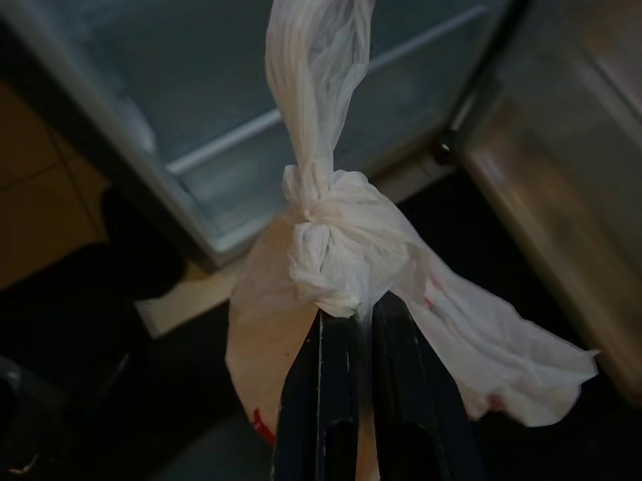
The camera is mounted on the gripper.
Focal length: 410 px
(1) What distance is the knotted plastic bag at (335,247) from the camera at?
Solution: about 9.6 centimeters
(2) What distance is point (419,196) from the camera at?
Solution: about 83.4 centimeters
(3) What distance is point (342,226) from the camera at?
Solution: about 10.2 centimeters
